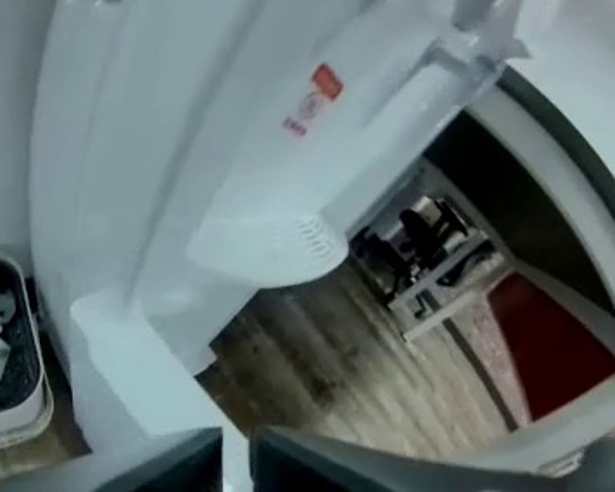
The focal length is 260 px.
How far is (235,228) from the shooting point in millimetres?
184

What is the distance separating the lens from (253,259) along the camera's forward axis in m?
0.169

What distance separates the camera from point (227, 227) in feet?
0.583

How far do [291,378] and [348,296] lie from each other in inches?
24.78

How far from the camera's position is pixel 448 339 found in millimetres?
1923

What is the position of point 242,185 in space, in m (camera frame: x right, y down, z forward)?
(-0.041, -0.040, 0.168)

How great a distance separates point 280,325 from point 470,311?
1.886 metres

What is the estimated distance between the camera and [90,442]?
231mm

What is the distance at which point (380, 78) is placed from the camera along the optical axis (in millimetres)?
185

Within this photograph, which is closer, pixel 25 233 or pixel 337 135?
pixel 337 135

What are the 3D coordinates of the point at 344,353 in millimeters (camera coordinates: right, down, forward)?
(145, 374, 900)

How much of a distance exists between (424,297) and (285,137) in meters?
1.978

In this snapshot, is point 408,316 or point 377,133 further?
point 408,316

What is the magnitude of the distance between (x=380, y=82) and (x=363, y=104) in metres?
0.021

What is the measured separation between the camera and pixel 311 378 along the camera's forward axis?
2.311 ft

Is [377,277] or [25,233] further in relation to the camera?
[377,277]

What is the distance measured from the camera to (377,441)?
0.720m
